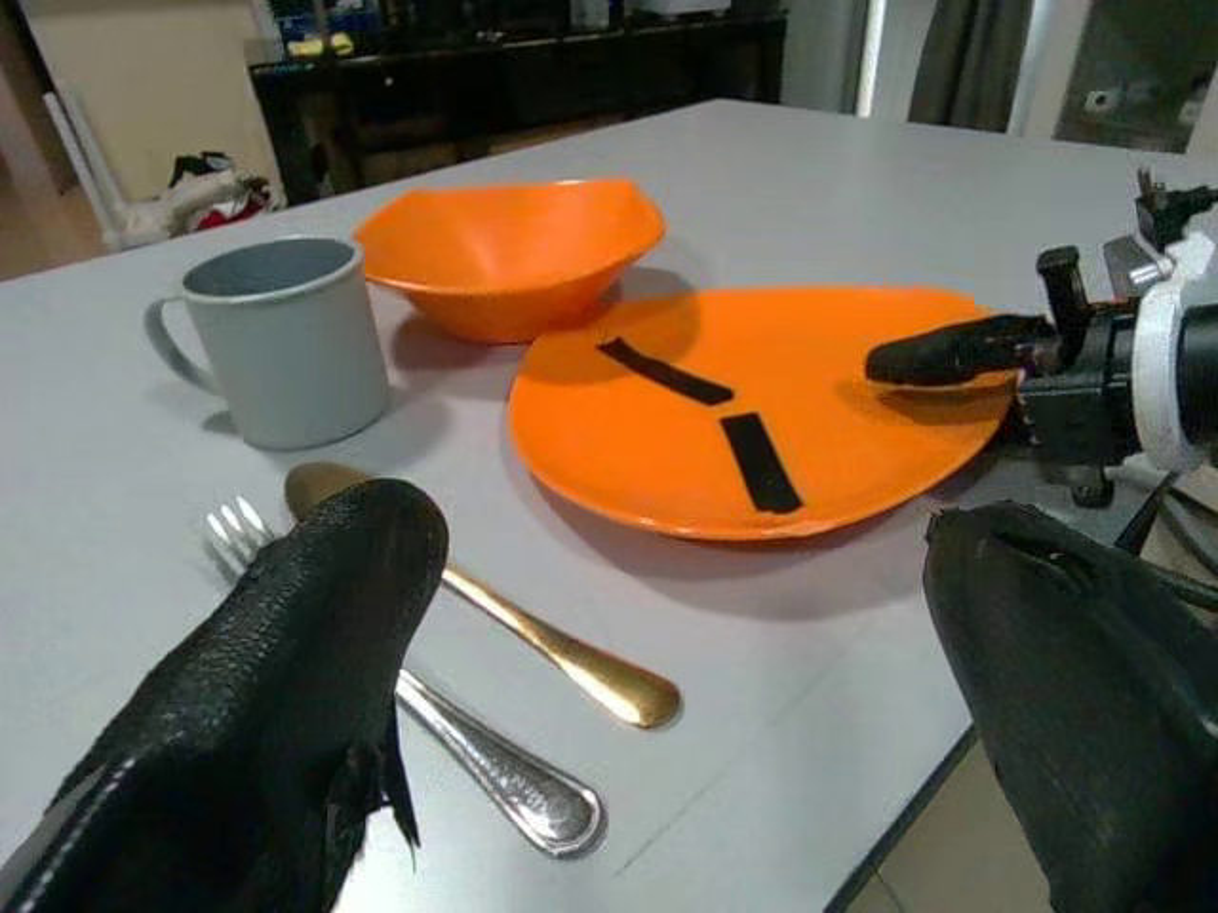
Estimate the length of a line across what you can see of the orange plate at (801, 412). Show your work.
True size: about 21.0 cm
Edge pixels: (510, 423), (1007, 405)
Size in the image = sqrt((1007 - 510)^2 + (423 - 405)^2) = 497 px
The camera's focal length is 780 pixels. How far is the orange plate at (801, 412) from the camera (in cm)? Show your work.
Depth = focal length * true size / size in the image = 780 * 21.0 / 497 = 33.0 cm
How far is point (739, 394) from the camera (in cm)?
37.3
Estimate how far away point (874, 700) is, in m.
0.235
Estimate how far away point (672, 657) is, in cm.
25.4
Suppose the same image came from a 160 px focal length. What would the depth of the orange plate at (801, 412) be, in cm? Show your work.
Depth = focal length * true size / size in the image = 160 * 21.0 / 497 = 6.8 cm
